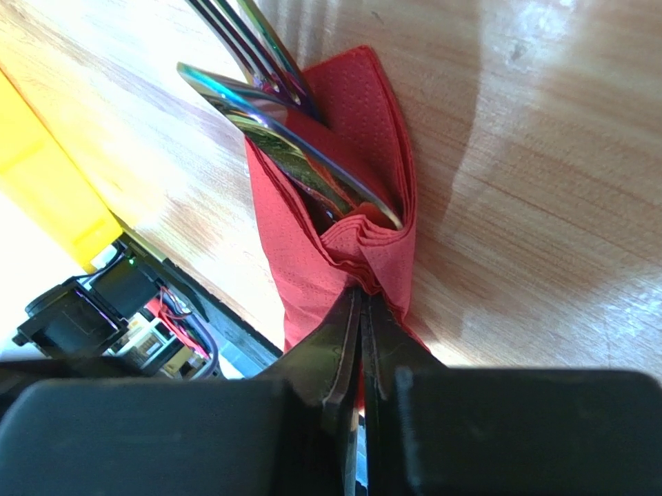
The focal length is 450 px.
<question>How far would the fingers have to move in a straight line to touch the napkin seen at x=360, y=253?</question>
<answer>3.7 centimetres.</answer>
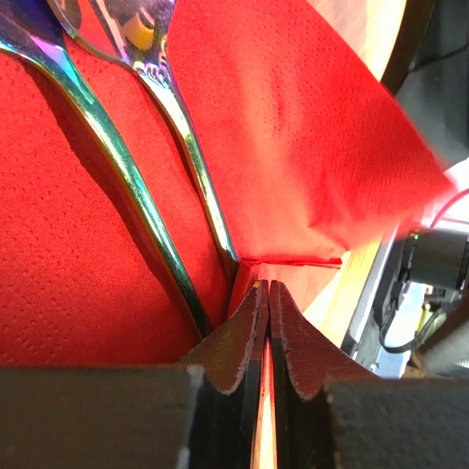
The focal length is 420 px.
<question>How far would the fingers have to move in a straight line to touch the red paper napkin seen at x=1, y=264?</question>
<answer>9.2 centimetres.</answer>
